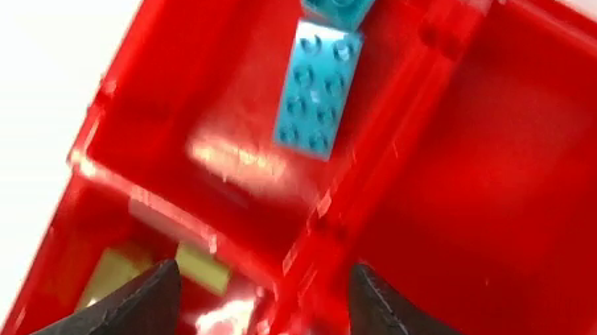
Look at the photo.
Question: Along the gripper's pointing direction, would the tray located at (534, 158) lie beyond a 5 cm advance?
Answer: Yes

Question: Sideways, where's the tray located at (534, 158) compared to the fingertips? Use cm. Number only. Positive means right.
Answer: 14.2

